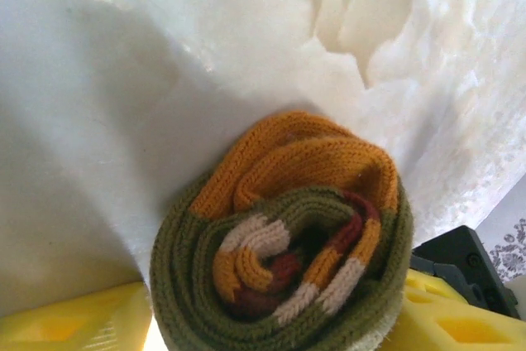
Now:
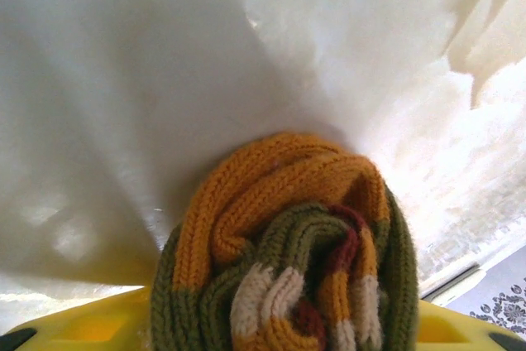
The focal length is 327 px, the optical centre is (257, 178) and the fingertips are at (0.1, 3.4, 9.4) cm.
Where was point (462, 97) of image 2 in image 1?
[352, 77]
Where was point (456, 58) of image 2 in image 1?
[328, 40]
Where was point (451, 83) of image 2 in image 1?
[333, 63]
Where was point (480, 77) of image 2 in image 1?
[360, 55]
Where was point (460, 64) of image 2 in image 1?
[335, 44]
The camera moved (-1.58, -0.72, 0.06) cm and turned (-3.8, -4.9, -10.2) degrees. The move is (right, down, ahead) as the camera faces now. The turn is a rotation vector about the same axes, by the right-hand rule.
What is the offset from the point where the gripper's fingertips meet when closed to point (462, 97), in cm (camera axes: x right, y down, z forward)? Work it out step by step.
In image 1: (352, 77)
Lens distortion: small
Without the rotation = (352, 77) rotated by (3.8, 4.9, 10.2) degrees = (405, 71)
Shift in x = 405 − 462 = -57 px
Pixels from centre = 405 − 257 = 148 px
Depth = (focal length × move right − pixels from centre × move ahead) ÷ shift = (327 × (-1.58) − 148 × 0.06) ÷ (-57) = (-516.66 − 8.88) ÷ (-57) = -525.54 ÷ (-57) = 9.2 cm
Right of the camera = (x − centre x) × depth ÷ focal length = (462 − 257) × 9.2 ÷ 327 = 5.8 cm
Down from the camera = (y − centre y) × depth ÷ focal length = (97 − 178) × 9.2 ÷ 327 = -2.3 cm
Offset = (right, down, depth) − fingertips = (5.8, -2.3, 9.2) − (0.1, 3.4, 9.4) = (5.7, -5.7, -0.2) cm
Between the fingers? no
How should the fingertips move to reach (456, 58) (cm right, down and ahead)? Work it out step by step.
In image 1: (328, 40)
Lens distortion: small
Without the rotation = (328, 40) rotated by (3.8, 4.9, 10.2) degrees = (387, 28)
Shift in x = 387 − 456 = -69 px
Pixels from centre = 387 − 257 = 130 px
Depth = (focal length × move right − pixels from centre × move ahead) ÷ shift = (327 × (-1.58) − 130 × 0.06) ÷ (-69) = (-516.66 − 7.8) ÷ (-69) = -524.46 ÷ (-69) = 7.6 cm
Right of the camera = (x − centre x) × depth ÷ focal length = (456 − 257) × 7.6 ÷ 327 = 4.6 cm
Down from the camera = (y − centre y) × depth ÷ focal length = (58 − 178) × 7.6 ÷ 327 = -2.8 cm
Offset = (right, down, depth) − fingertips = (4.6, -2.8, 7.6) − (0.1, 3.4, 9.4) = (4.5, -6.2, -1.8) cm
Between the fingers? no
